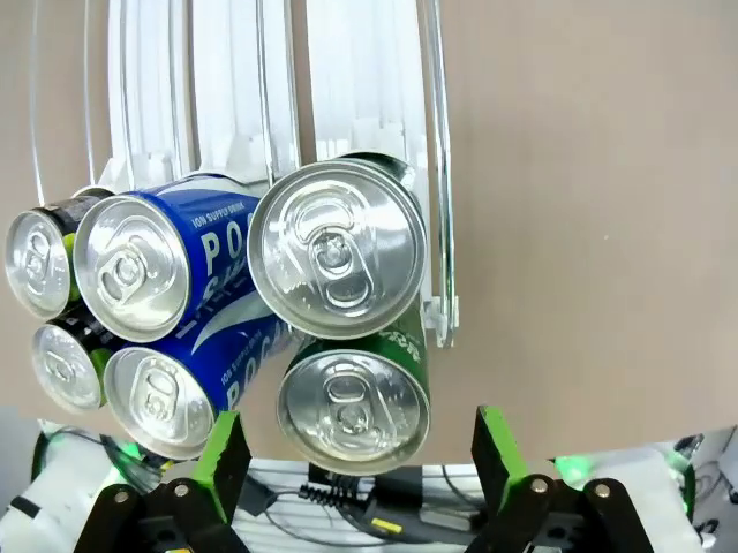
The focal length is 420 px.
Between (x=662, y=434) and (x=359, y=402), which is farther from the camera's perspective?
(x=662, y=434)

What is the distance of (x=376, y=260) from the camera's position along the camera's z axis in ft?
0.376

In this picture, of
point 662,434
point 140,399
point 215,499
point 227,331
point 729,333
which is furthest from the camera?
point 662,434

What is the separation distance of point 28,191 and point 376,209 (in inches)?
13.27

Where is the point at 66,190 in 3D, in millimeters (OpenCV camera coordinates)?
(-238, -75, 263)

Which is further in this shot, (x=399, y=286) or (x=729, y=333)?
(x=729, y=333)

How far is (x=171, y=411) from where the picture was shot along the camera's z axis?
0.138 meters

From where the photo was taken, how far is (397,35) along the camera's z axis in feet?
0.687

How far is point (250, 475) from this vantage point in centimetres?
53.0

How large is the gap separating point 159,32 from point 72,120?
101mm

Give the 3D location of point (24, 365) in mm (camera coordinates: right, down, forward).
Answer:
(-366, 84, 332)

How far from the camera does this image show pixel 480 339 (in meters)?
0.272

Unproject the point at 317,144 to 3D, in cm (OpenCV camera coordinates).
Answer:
(-3.0, -8.2, 23.3)

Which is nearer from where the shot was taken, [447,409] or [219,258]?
[219,258]

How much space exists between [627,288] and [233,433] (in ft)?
0.848

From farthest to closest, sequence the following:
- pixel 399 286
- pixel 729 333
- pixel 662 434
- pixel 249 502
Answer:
pixel 249 502 → pixel 662 434 → pixel 729 333 → pixel 399 286

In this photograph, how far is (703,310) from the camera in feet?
0.819

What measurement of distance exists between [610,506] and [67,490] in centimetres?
65.6

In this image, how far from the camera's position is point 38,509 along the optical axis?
1.243 ft

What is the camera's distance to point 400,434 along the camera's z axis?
133mm

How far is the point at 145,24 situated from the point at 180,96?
6.4 centimetres

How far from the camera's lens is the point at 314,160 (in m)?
0.240

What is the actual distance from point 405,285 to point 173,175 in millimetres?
202
